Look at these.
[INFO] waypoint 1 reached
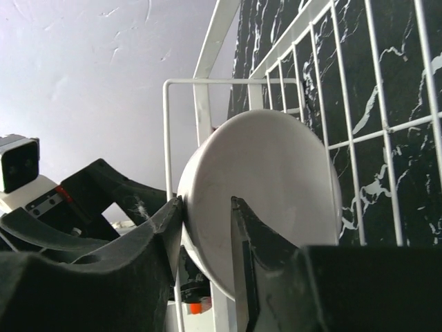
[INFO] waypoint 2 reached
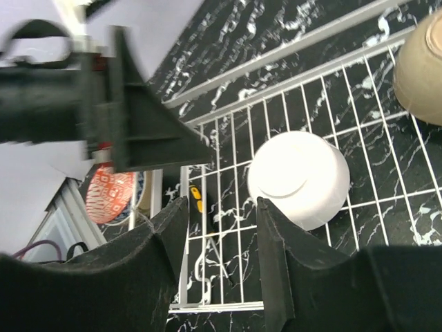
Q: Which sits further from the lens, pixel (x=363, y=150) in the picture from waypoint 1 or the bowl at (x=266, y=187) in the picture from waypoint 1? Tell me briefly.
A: Looks like pixel (x=363, y=150) in the picture from waypoint 1.
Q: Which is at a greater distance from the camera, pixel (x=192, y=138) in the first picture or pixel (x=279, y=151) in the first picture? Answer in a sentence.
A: Pixel (x=192, y=138) in the first picture is further.
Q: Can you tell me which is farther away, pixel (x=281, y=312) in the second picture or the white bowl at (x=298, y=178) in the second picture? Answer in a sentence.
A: That's the white bowl at (x=298, y=178) in the second picture.
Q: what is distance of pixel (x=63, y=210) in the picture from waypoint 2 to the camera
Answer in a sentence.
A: It's 68.1 cm away.
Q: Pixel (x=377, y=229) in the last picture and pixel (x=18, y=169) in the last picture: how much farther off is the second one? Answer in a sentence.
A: It's 31.1 cm deeper.
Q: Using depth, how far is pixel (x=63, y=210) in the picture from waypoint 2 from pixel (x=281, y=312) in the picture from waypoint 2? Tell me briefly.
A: roughly 71.2 cm
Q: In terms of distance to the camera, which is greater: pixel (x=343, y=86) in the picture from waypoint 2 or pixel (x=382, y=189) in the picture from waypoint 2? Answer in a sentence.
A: Pixel (x=343, y=86) in the picture from waypoint 2 is farther.
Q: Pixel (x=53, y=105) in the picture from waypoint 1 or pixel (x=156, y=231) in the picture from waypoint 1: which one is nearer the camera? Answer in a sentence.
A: Pretty sure it's pixel (x=156, y=231) in the picture from waypoint 1.
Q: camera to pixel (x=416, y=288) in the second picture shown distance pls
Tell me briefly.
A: Around 3.0 cm.
